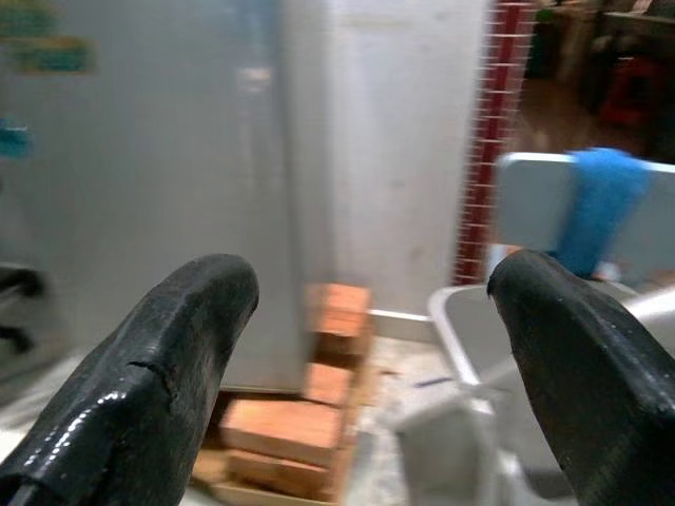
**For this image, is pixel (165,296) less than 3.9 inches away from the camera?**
Yep.

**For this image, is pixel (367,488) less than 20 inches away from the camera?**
Nope.

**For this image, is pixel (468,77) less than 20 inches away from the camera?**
Nope.

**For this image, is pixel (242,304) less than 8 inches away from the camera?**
Yep.

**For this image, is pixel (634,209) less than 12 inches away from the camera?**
Nope.

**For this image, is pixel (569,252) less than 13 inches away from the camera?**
Nope.

